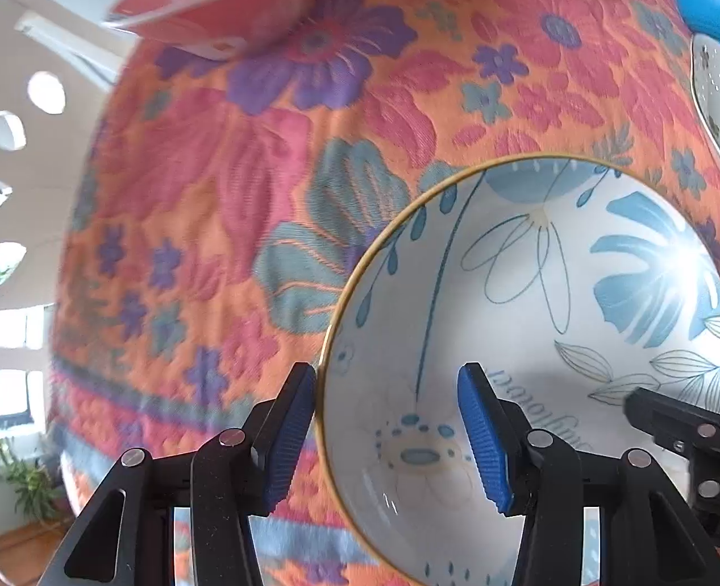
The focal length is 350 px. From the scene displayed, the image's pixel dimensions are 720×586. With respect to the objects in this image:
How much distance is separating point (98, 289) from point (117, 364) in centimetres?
4.9

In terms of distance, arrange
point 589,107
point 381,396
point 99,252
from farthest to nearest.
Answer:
point 99,252 → point 589,107 → point 381,396

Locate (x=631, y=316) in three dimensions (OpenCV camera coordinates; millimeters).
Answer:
(126, 12, 127)

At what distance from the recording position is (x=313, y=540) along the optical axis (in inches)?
6.07

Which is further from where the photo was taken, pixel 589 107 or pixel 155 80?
pixel 155 80

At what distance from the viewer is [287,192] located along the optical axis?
171 mm

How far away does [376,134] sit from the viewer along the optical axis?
0.169 meters

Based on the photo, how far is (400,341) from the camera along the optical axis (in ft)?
0.437

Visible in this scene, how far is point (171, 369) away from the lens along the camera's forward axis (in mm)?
171

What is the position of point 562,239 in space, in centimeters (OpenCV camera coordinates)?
(8.8, -2.3, 13.3)

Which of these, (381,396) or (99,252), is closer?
(381,396)

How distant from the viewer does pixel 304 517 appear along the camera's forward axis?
0.156 meters

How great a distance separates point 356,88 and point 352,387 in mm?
158

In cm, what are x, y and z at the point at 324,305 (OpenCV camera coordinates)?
(-1.6, 0.6, 16.0)

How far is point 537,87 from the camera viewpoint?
0.536 ft

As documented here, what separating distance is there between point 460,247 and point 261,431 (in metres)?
0.097

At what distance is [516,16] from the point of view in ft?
0.565

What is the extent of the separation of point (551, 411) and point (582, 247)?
2.95 inches

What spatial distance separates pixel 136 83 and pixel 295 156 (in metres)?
0.178

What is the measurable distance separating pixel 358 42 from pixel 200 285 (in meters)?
0.174

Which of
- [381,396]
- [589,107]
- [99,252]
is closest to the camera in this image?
[381,396]

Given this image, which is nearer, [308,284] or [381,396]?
[381,396]

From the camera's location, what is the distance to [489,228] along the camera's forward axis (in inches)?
5.16
